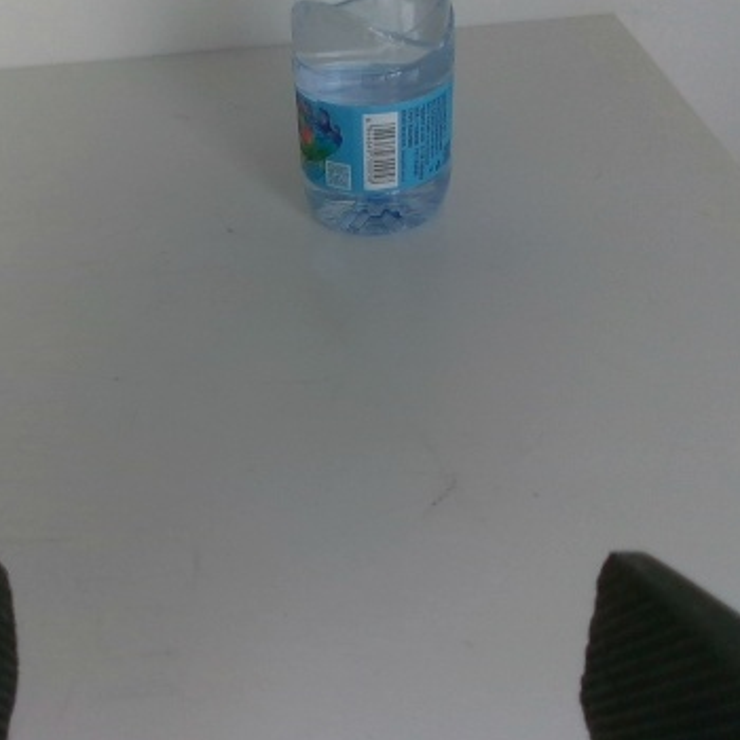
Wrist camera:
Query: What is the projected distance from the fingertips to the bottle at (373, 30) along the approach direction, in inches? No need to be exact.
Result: That'd be 11 inches.
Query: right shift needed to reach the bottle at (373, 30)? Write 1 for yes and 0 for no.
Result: 1
